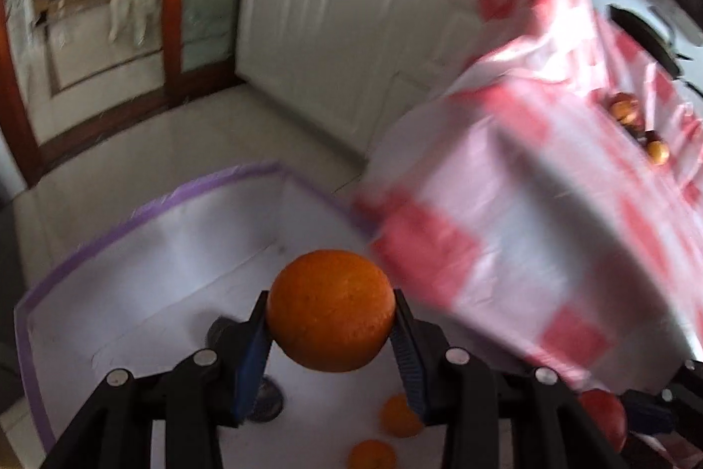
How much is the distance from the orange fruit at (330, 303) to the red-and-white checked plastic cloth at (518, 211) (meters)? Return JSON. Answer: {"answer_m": 0.091}
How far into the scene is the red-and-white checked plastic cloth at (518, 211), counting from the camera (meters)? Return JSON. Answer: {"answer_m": 0.117}
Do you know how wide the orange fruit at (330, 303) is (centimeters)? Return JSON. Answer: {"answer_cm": 4.1}
